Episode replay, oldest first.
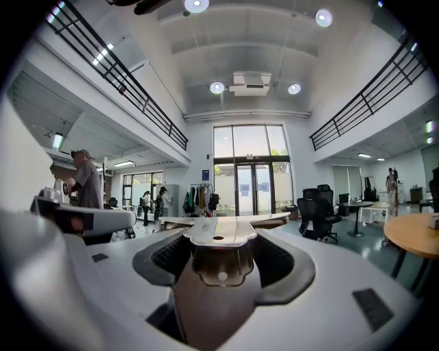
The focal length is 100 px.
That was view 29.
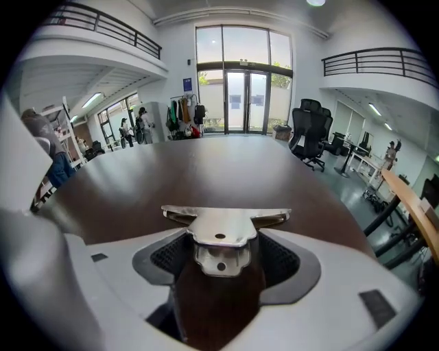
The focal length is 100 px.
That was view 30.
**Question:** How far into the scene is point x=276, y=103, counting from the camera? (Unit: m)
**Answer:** It's roughly 3.13 m from the lens.

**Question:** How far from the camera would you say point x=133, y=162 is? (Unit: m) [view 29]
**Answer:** Looks like 3.02 m.

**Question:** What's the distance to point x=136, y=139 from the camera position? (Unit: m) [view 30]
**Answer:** Somewhere near 2.44 m.

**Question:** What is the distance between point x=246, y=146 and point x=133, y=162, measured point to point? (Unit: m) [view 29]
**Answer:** 4.59 m

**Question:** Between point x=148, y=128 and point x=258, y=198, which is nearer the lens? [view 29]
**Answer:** Point x=148, y=128 is closer to the camera.

